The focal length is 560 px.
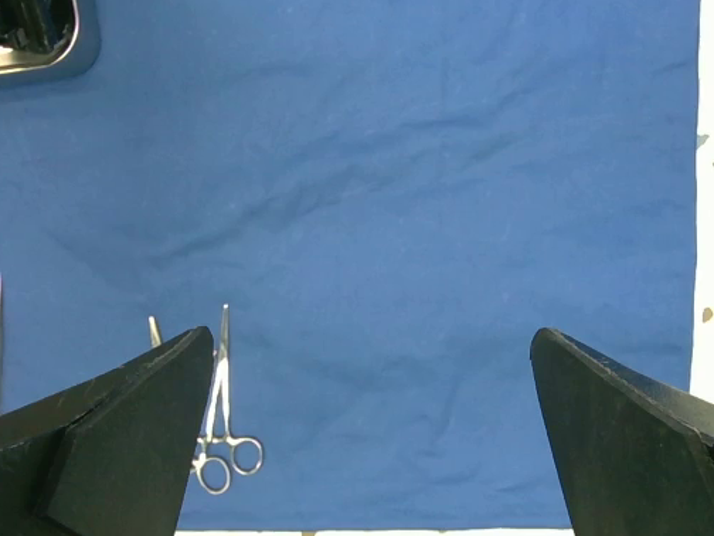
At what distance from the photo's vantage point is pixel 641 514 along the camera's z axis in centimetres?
8.7

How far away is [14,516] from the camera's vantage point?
0.069m

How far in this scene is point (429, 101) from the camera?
39.5 cm

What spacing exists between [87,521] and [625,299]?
38.7 centimetres

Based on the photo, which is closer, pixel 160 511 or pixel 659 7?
pixel 160 511

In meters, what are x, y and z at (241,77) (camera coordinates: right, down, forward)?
(-0.082, -0.136, 0.403)

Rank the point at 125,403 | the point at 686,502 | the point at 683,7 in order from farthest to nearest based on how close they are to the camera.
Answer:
1. the point at 683,7
2. the point at 125,403
3. the point at 686,502

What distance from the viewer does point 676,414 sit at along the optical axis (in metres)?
0.085

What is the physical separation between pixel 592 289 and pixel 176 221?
0.306 metres

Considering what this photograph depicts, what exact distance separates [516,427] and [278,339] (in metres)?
0.187

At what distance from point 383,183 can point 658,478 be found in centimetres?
33.3

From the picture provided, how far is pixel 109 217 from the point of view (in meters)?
0.414

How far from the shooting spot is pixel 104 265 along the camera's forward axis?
1.366 feet

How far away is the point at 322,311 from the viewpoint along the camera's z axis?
40.8 cm

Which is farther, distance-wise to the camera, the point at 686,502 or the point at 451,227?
the point at 451,227

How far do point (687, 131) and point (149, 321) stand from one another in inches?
16.23

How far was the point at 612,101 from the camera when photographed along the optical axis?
387 mm

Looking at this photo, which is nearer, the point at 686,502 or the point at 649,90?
the point at 686,502

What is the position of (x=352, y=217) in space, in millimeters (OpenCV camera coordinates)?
(-3, -36, 403)

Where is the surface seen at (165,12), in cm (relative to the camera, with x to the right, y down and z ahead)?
(-13.7, -18.3, 40.4)

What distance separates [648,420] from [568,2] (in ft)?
1.249

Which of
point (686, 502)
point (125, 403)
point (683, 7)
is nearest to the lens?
point (686, 502)

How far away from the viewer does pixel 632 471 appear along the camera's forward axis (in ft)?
0.295
